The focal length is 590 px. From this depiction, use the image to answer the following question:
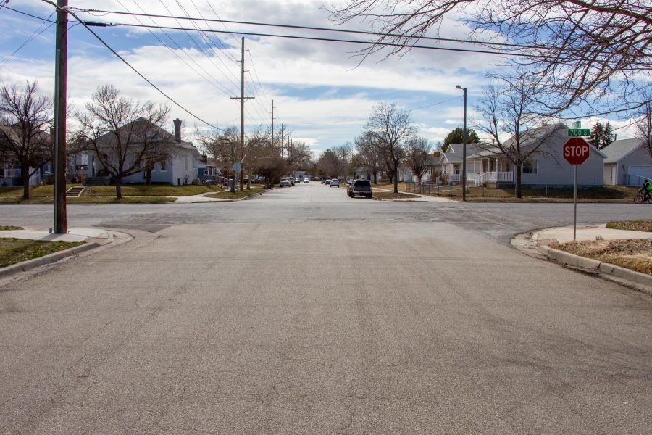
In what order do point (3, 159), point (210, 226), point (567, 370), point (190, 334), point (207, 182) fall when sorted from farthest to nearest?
point (207, 182), point (3, 159), point (210, 226), point (190, 334), point (567, 370)

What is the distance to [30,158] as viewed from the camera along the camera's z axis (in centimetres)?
4486

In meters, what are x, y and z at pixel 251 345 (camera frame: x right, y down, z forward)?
(-0.78, 1.33, 6.09)

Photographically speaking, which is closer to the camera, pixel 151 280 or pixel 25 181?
pixel 151 280

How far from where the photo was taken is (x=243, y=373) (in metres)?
5.22

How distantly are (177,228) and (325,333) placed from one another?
48.0ft

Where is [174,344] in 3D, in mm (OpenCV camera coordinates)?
(-1593, 1335, 6108)

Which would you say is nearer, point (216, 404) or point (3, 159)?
point (216, 404)

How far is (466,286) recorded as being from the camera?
378 inches

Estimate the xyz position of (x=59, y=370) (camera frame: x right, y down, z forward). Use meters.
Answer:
(-2.43, 1.40, 5.28)

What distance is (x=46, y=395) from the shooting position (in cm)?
466

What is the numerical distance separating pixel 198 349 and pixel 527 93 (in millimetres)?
7368

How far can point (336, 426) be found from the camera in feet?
13.6

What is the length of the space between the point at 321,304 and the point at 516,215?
20.5 metres

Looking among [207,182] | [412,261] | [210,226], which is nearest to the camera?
[412,261]

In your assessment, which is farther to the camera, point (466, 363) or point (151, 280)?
point (151, 280)

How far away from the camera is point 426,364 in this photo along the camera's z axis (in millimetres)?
5544

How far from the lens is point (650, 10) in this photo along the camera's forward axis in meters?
9.02

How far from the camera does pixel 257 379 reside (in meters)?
5.07

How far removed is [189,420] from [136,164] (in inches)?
1679

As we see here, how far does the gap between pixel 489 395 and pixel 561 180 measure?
59868mm

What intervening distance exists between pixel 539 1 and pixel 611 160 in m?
63.1

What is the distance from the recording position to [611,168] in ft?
218
